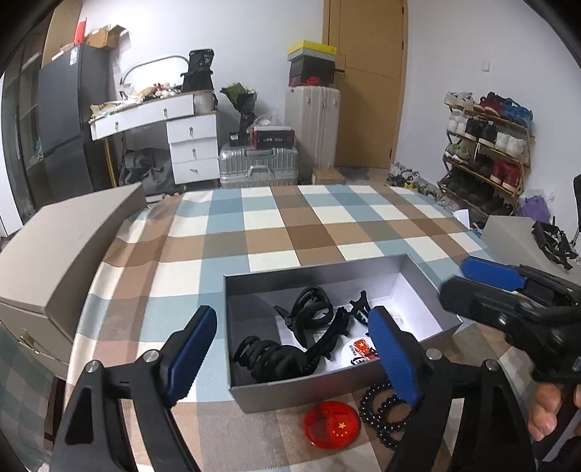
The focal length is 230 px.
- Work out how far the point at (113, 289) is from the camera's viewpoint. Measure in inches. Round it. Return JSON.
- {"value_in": 9}
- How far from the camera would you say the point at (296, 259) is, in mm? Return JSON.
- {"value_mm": 301}
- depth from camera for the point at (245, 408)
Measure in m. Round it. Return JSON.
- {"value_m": 0.12}
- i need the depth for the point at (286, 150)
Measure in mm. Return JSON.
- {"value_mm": 1278}
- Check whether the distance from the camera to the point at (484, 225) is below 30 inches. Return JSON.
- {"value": false}
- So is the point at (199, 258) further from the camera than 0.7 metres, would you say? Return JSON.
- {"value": false}
